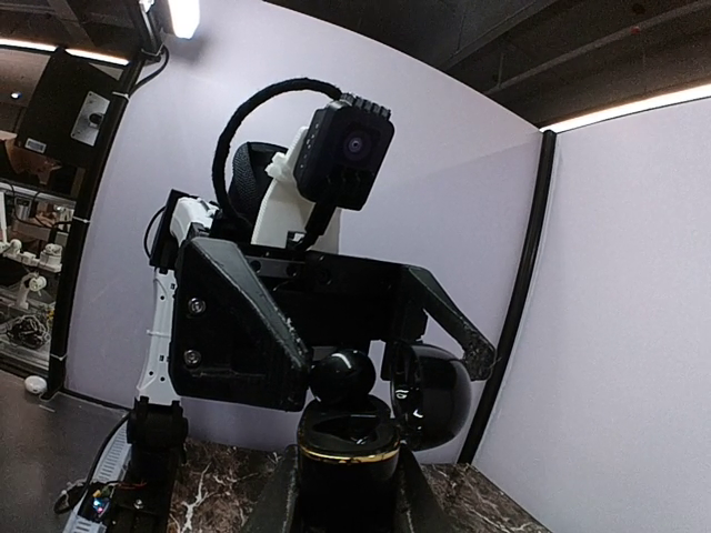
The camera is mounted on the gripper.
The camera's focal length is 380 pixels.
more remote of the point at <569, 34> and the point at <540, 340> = point at <569, 34>
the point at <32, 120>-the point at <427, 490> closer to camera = point at <427, 490>
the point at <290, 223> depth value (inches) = 7.8
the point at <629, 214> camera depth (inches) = 25.8
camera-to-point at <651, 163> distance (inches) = 23.9
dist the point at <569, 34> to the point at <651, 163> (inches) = 96.0
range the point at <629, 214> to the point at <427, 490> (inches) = 33.4
